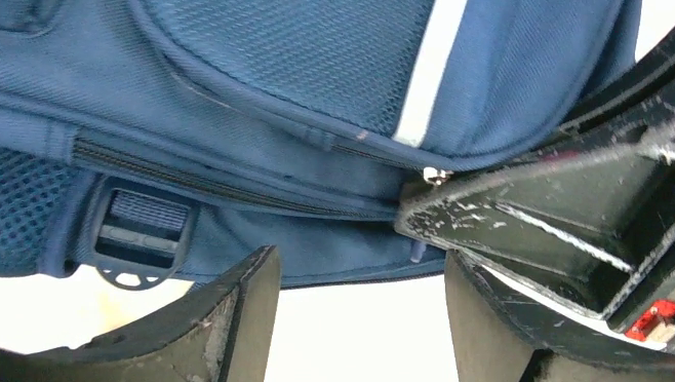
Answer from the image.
closer to camera (the point at (x=143, y=344) vs the point at (x=412, y=308)) ... the point at (x=143, y=344)
estimated 3D distance, the point at (x=412, y=308) to the point at (x=555, y=322) ... 19cm
the point at (x=555, y=322) depth value ... 8cm
depth at the point at (x=14, y=157) ... 16cm
the point at (x=212, y=84) distance from lens ... 13cm
depth to the point at (x=330, y=17) ... 14cm
